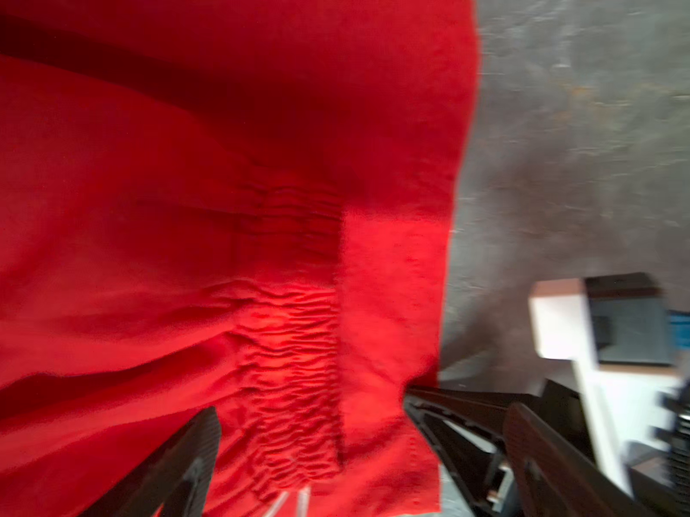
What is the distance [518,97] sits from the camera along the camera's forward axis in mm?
175

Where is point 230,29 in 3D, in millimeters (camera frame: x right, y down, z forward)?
(-57, -108, 149)

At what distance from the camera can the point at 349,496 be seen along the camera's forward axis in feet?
0.680

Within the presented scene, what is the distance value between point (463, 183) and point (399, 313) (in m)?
0.089

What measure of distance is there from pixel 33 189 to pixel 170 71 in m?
0.076

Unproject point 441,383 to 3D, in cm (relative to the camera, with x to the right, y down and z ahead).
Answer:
(7.1, 8.5, 20.8)

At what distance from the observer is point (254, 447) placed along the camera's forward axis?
17.4 centimetres

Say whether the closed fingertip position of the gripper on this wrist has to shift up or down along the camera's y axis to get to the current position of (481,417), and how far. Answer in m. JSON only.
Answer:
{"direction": "down", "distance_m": 0.036}

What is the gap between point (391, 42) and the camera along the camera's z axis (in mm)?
159

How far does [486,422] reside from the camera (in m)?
0.163

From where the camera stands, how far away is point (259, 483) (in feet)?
0.592

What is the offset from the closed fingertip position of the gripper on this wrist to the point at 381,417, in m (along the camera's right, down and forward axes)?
(0.021, 0.053, 0.107)

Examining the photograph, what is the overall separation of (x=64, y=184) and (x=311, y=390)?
14.8 cm

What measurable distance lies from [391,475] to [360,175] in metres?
0.200

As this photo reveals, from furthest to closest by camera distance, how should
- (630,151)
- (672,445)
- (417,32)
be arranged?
(630,151)
(417,32)
(672,445)

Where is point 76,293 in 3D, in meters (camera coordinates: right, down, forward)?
(-0.118, 0.014, 0.136)

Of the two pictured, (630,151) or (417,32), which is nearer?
(417,32)

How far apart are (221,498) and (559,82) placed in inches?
12.41

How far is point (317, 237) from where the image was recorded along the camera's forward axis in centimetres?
16.3

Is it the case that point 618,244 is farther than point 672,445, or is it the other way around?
point 618,244

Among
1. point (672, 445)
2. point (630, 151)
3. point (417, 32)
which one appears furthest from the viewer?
point (630, 151)

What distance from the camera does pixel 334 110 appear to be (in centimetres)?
16.4

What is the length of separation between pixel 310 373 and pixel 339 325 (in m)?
0.030

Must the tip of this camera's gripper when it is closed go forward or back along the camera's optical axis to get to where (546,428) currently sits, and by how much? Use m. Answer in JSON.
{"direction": "back", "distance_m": 0.018}

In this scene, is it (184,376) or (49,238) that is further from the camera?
(184,376)

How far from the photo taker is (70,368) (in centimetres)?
14.6

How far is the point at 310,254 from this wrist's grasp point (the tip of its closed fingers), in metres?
0.089
